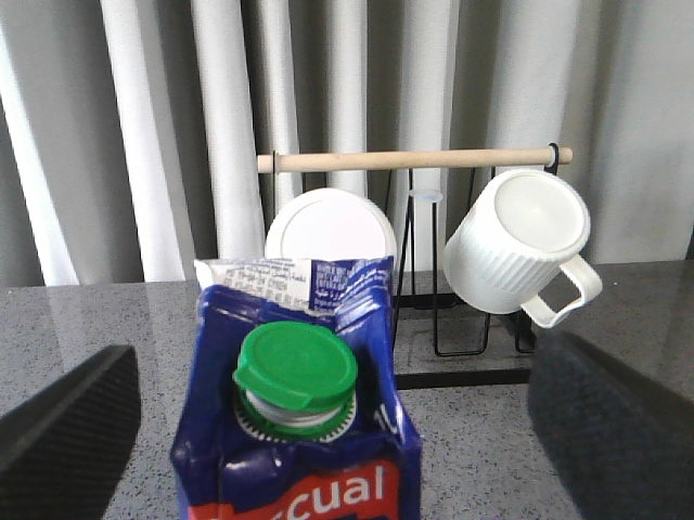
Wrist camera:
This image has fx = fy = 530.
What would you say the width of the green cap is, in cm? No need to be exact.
3 centimetres
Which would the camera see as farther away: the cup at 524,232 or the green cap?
The cup
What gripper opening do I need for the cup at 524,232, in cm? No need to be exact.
10 centimetres
